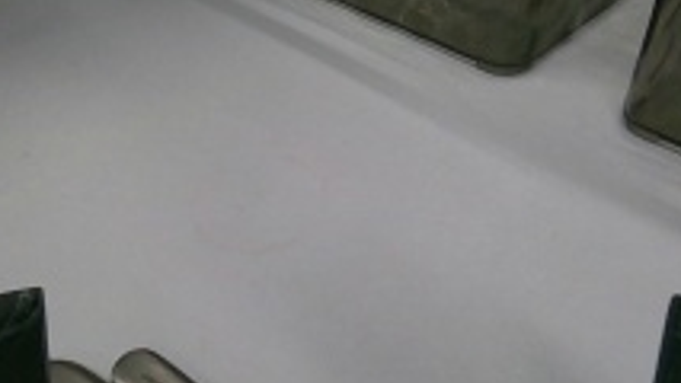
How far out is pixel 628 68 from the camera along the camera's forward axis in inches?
9.25

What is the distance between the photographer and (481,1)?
225 millimetres

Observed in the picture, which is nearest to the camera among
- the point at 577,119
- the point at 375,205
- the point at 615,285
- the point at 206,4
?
the point at 615,285

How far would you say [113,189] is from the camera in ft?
0.665

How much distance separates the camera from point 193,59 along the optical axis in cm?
25.2

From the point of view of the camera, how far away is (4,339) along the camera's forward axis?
0.072 meters

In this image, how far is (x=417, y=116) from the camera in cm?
22.2

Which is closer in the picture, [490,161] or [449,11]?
[490,161]

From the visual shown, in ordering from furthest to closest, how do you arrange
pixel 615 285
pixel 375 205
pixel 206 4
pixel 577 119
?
pixel 206 4 > pixel 577 119 > pixel 375 205 > pixel 615 285

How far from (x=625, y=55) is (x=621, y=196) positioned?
68 millimetres

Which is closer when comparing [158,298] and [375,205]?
[158,298]

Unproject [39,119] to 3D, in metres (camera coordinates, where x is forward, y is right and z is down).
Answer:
(0.231, -0.102, -0.024)

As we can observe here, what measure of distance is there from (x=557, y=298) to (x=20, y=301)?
127 mm

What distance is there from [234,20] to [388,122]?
0.281ft

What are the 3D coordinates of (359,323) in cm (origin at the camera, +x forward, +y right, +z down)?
(16.4, 0.4, 3.2)

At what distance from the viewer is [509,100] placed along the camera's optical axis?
0.225 metres

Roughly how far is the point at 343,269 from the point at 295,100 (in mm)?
74

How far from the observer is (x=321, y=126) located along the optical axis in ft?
0.723

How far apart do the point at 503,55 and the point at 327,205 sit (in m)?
0.081

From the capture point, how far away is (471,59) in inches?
9.43

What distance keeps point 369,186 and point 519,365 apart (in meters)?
0.068

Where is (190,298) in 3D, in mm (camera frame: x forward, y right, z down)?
(172, -38, 27)
